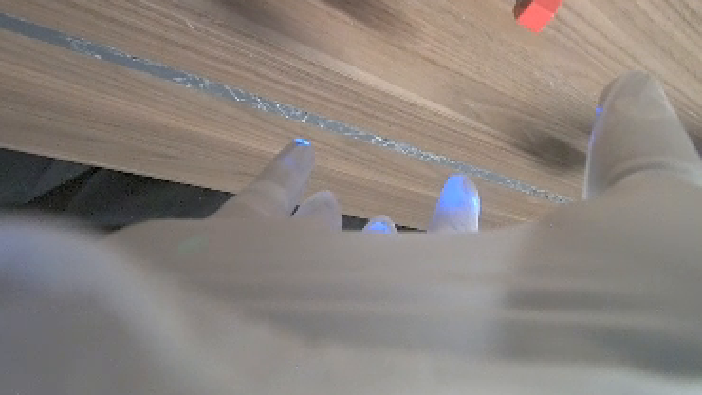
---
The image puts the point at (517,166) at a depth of 41.1 centimetres.
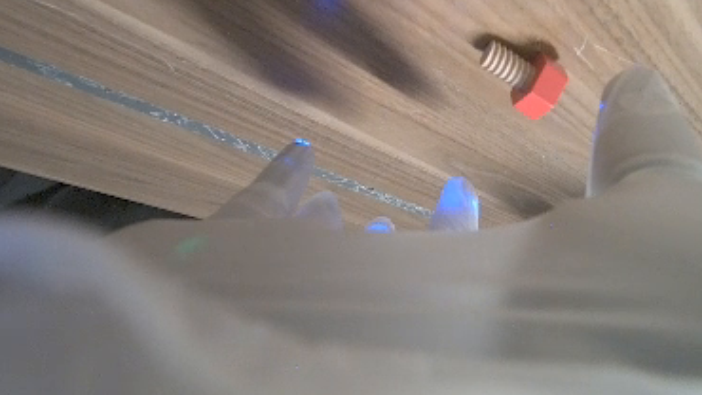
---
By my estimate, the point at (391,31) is 17.2 centimetres from the camera.
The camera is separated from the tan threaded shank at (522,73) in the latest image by 16.7 centimetres.
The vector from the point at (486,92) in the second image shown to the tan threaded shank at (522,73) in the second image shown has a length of 3.5 centimetres.
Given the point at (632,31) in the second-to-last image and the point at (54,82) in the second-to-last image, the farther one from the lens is the point at (54,82) in the second-to-last image.
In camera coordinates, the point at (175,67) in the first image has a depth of 28.3 centimetres.
